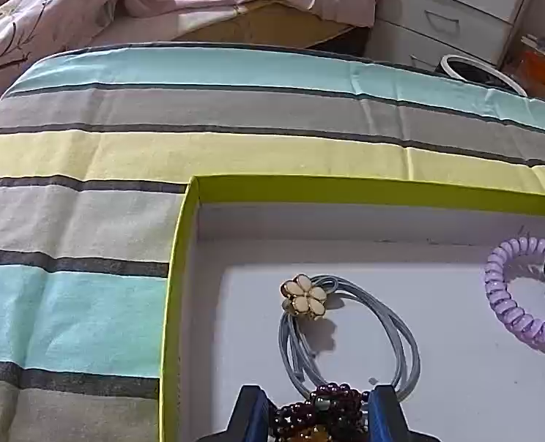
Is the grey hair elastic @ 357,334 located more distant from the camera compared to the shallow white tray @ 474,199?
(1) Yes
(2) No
2

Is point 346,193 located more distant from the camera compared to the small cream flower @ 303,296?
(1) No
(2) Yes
2

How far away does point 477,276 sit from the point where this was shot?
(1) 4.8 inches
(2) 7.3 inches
2

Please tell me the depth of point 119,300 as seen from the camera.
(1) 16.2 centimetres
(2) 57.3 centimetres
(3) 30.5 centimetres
1

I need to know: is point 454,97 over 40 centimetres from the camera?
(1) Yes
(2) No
2

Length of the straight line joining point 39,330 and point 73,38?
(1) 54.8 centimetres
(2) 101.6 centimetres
1

